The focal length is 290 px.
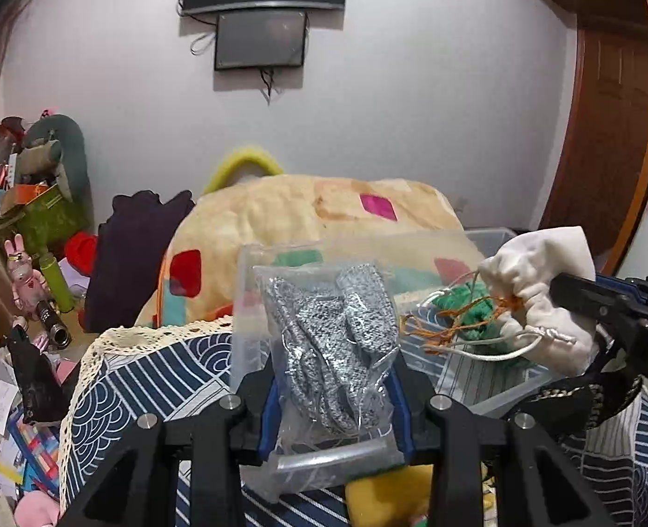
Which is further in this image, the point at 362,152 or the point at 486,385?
the point at 362,152

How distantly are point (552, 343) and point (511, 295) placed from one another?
3.7 cm

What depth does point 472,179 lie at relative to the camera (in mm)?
1593

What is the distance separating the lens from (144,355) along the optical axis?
196 millimetres

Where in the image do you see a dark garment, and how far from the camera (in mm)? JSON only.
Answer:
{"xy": [132, 260], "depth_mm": 494}

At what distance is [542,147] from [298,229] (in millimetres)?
2060

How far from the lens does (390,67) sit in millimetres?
1142

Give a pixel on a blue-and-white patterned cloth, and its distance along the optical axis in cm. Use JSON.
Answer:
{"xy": [150, 385], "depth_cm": 18.0}

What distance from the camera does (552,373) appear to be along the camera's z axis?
0.10 m

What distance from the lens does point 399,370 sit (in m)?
0.09

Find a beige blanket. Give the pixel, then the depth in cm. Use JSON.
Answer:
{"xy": [318, 213], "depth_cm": 59.2}

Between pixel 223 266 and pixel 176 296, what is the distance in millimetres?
104

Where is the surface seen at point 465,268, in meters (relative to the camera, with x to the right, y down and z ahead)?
(0.139, 0.003, 0.258)

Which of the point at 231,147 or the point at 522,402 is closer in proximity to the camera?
the point at 522,402

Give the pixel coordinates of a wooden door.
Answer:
(615,130)

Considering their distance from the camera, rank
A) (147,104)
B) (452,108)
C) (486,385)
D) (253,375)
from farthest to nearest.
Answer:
(452,108), (147,104), (486,385), (253,375)

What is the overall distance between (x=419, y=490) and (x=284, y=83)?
140.6cm

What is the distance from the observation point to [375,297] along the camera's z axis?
0.404 feet

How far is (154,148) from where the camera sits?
1.15 meters

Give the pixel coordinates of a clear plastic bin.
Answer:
(499,395)

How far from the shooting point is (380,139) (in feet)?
4.48

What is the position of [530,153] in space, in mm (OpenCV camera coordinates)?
(1445, -805, 1531)
